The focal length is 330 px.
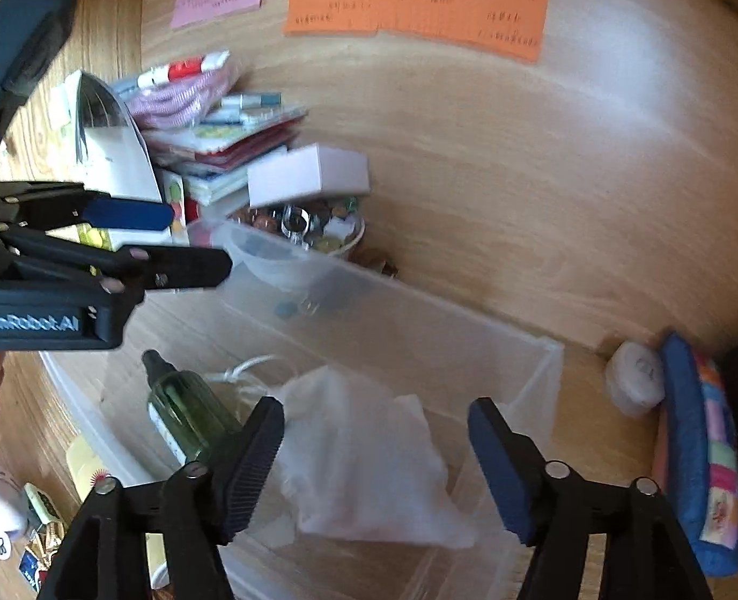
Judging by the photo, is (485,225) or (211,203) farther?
(485,225)

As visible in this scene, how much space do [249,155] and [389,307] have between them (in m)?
0.161

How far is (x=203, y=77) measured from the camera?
20.0 centimetres

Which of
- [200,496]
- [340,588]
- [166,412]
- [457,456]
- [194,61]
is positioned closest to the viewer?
[200,496]

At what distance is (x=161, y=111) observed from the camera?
0.200 metres

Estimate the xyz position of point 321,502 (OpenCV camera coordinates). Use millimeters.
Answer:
(-20, 84, 118)

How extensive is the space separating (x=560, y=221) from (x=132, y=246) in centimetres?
26.3

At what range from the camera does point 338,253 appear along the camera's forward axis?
0.239 meters

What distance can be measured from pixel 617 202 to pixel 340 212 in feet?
0.712

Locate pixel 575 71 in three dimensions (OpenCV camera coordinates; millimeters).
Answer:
(136, -156, 149)

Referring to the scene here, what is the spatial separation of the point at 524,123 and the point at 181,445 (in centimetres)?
28.6

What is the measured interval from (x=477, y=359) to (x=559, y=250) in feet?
0.419

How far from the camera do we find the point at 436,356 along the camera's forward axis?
7.48 inches

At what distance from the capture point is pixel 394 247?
29.8 centimetres

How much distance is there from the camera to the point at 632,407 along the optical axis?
197mm

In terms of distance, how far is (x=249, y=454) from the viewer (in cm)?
7.7

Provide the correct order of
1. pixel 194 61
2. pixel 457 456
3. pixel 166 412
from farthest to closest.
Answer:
pixel 194 61
pixel 457 456
pixel 166 412

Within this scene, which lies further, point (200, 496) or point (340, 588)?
point (340, 588)

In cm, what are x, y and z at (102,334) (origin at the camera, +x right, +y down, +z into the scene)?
(-7.4, 0.8, 7.0)

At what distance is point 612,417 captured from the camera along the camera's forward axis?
0.202 metres

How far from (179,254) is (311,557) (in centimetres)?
15.6

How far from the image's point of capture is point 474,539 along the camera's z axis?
117 mm
